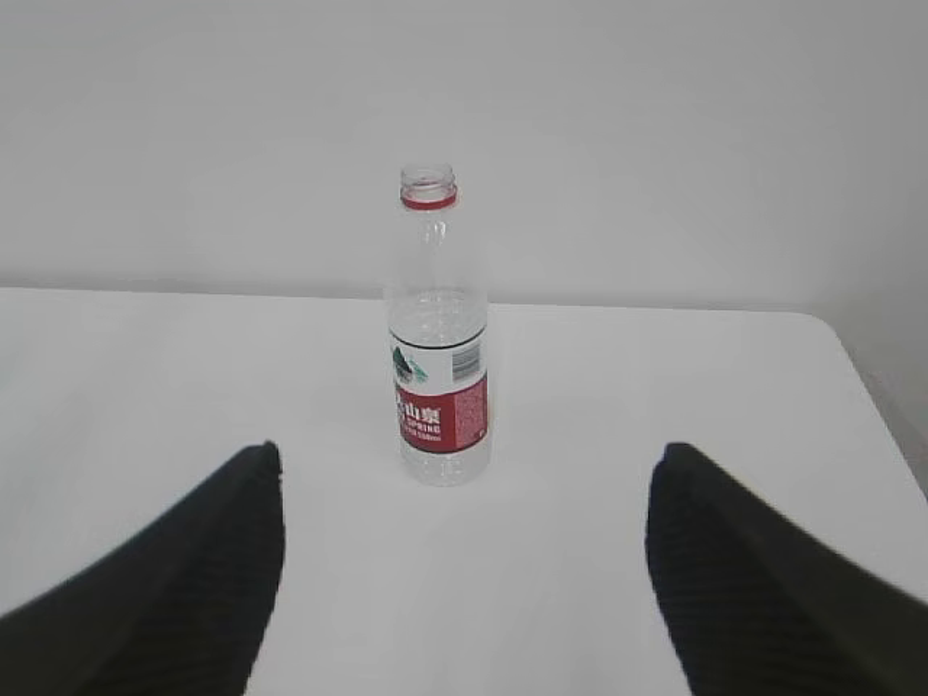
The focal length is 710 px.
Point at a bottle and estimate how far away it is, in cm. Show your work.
Position in the image: (437, 293)
Opposite edges: (389, 327), (486, 323)
Apparent size = sqrt((486 - 389)**2 + (327 - 323)**2) = 97 px
Physical size ~ 5.8 cm
Depth = focal length * physical size / apparent size = 710 * 5.8 / 97 = 42.5 cm
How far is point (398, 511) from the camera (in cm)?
47.4
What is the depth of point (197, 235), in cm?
70.2
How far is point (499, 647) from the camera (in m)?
0.39
